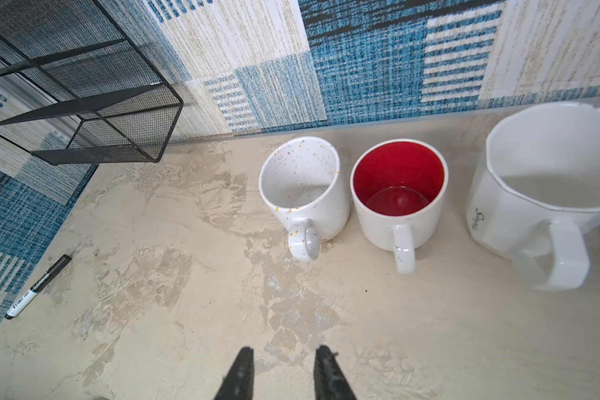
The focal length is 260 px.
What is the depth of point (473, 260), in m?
0.256
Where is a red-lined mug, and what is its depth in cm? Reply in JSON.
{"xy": [400, 173], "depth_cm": 28.7}
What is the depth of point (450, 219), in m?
0.281
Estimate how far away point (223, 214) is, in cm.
41.0
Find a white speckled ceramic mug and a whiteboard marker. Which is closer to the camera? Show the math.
White speckled ceramic mug: pixel (302, 186), depth ≈ 34.6 cm
Whiteboard marker: pixel (58, 266), depth ≈ 49.9 cm
Depths: 34.6 < 49.9
Closer: white speckled ceramic mug
